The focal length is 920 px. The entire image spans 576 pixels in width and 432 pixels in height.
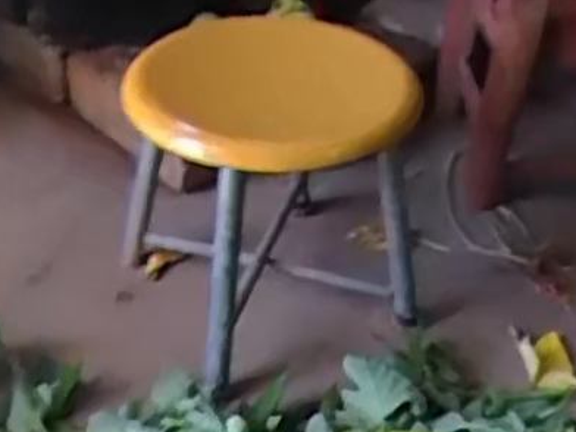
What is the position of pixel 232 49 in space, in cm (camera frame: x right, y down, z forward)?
(-6.5, -19.7, 107.8)

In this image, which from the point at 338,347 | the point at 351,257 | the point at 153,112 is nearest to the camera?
the point at 153,112

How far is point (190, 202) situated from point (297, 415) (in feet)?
1.165

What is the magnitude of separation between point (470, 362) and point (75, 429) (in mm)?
440

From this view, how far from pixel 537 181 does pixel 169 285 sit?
483mm

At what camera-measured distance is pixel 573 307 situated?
1.076m

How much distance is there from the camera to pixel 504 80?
1242 mm

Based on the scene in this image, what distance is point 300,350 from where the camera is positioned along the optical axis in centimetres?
107.0

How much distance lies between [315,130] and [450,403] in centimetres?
38.8

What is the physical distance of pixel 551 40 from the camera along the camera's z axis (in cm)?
112.0

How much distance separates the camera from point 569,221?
1.263 meters

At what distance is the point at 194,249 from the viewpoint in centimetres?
107.4

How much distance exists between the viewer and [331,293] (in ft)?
3.413

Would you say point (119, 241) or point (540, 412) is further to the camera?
point (119, 241)

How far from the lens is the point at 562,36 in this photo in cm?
111.1

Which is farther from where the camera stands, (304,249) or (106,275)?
(304,249)

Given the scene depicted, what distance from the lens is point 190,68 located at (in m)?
1.147

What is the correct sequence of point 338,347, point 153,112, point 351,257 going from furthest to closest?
point 351,257, point 338,347, point 153,112

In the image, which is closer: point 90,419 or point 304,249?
point 90,419

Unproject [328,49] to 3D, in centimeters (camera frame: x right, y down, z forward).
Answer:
(4.5, -18.8, 103.4)

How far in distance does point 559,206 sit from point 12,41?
0.886 metres

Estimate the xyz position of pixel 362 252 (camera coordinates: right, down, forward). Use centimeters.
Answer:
(9.7, 4.7, 121.1)

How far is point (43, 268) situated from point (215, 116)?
0.291 meters
